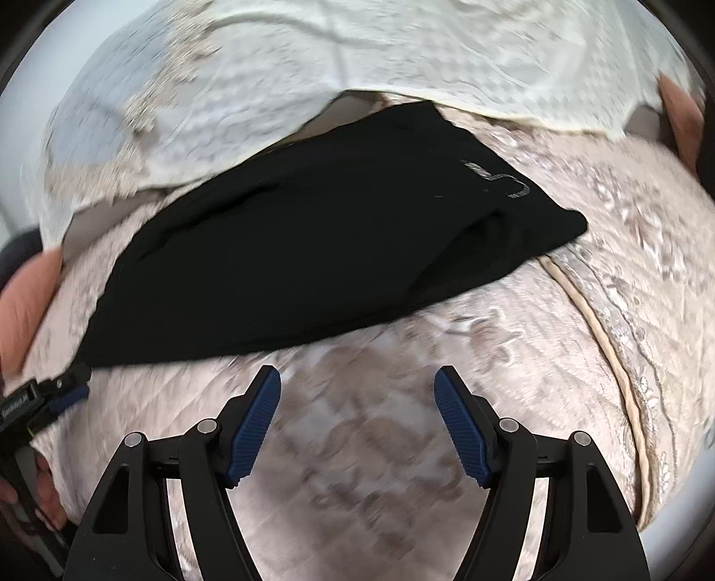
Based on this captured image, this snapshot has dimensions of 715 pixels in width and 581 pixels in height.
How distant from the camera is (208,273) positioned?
0.724ft

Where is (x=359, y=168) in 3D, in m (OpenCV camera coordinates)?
(0.005, -0.138, 0.266)

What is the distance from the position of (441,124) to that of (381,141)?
85 millimetres

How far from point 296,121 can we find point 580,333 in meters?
0.487

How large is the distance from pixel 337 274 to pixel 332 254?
0.067 ft

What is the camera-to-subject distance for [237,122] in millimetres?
386

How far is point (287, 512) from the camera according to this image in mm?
105

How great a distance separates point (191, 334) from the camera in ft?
0.603

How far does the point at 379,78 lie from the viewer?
344 millimetres

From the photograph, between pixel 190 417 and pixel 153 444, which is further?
pixel 190 417

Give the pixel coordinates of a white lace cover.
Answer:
(358,53)

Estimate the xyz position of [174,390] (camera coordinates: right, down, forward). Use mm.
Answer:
(-130, 66, 160)

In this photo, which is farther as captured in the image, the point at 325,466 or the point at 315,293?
the point at 315,293

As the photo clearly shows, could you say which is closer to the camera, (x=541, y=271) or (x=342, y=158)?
(x=541, y=271)

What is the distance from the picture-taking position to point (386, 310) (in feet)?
0.506

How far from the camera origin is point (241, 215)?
0.268 metres

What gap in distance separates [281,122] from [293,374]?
438mm

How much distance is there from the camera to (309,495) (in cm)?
10.9
